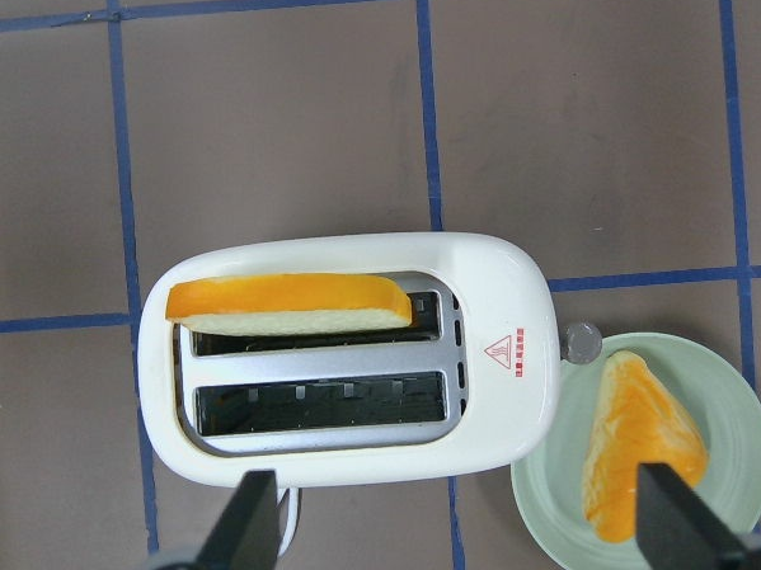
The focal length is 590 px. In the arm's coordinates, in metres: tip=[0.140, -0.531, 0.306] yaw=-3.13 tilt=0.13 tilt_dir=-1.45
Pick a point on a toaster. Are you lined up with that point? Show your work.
Toaster: pixel (445, 395)
Going straight down, the gripper lands at: (437, 385)
Gap right in the image ≈ 0.004 m
Gap up in the image ≈ -0.004 m
Image right, in the arm's axes = (cos(yaw), sin(yaw)) = (cos(-3.13), sin(-3.13)) = (-1.000, -0.012)
Image up, in the arm's axes = (-sin(yaw), cos(yaw)) = (0.012, -1.000)
Move = gap right × image right + gap up × image up = 0.004 × (-1.000, -0.012) + (-0.004) × (0.012, -1.000) = (-0.004, 0.004) m
Target = tip + move = (0.140, -0.531) + (-0.004, 0.004) = (0.136, -0.527) m
Length of the move = √((-0.004)² + 0.004²) = 0.006 m
Lined up (within 0.02 m)? 0.006 < 0.02, so yes
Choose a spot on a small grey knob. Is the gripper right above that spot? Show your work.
Small grey knob: pixel (582, 335)
Going straight down, the gripper lands at: (437, 385)
Gap right in the image ≈ 0.080 m
Gap up in the image ≈ 0.024 m
Image right, in the arm's axes = (cos(yaw), sin(yaw)) = (cos(-3.13), sin(-3.13)) = (-1.000, -0.012)
Image up, in the arm's axes = (-sin(yaw), cos(yaw)) = (0.012, -1.000)
Move = gap right × image right + gap up × image up = 0.080 × (-1.000, -0.012) + 0.024 × (0.012, -1.000) = (-0.080, -0.025) m
Target = tip + move = (0.140, -0.531) + (-0.080, -0.025) = (0.060, -0.556) m
Length of the move = √((-0.080)² + (-0.025)²) = 0.084 m
Lined up (within 0.02 m)? 0.084 ≥ 0.02, so no
